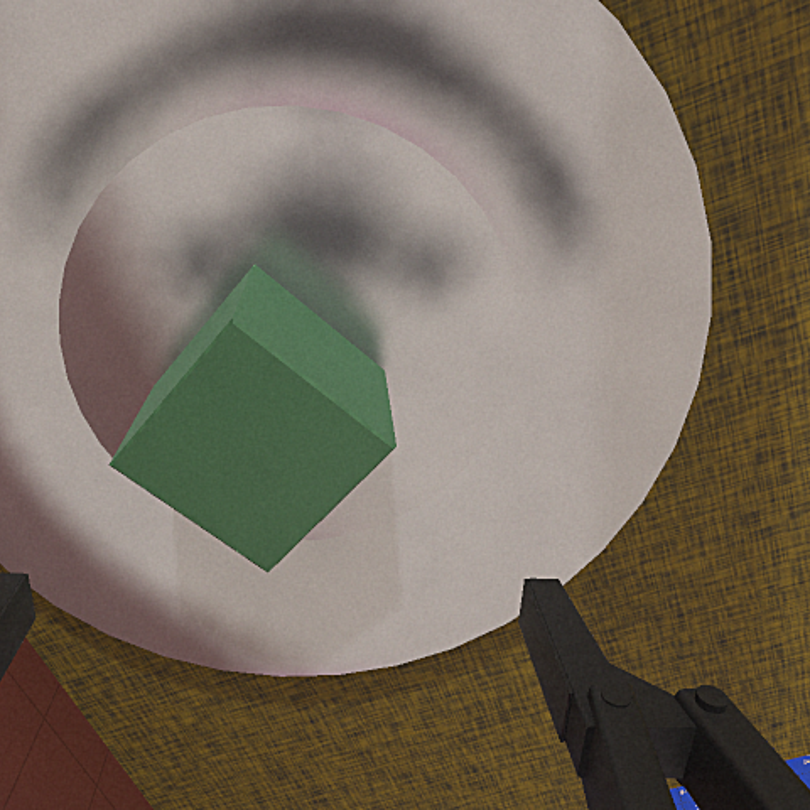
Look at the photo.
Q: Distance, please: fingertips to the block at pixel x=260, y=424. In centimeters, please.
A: 5.8
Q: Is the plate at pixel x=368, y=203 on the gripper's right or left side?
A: right
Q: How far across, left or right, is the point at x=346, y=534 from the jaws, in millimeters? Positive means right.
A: +17
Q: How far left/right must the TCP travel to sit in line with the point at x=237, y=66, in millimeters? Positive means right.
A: -16
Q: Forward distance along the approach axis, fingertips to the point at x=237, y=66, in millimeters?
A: 106
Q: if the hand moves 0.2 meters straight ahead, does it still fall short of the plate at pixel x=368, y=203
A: no
